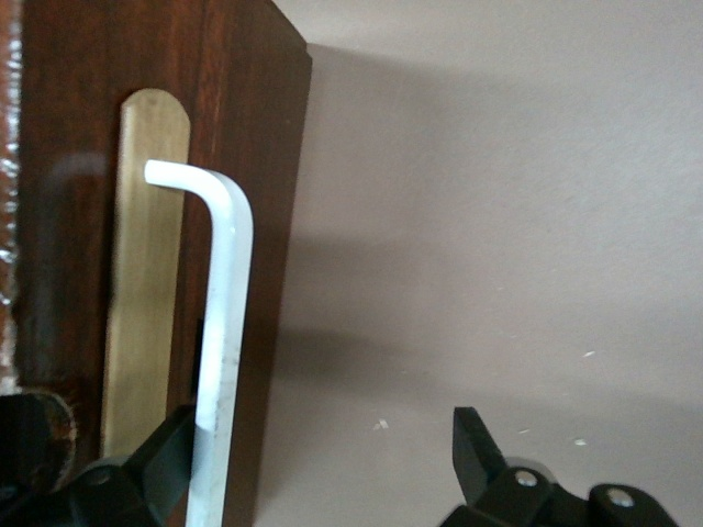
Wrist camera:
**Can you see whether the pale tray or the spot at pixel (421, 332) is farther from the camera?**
Not in view

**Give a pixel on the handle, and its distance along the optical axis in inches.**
(220, 329), 5.1 in

